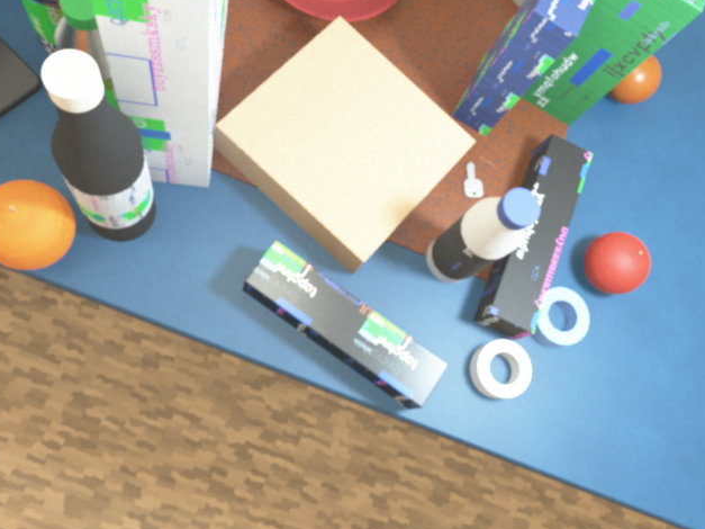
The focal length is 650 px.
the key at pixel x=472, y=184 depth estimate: 0.663m.
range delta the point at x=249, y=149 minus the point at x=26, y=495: -0.539m.
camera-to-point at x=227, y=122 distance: 0.575m.
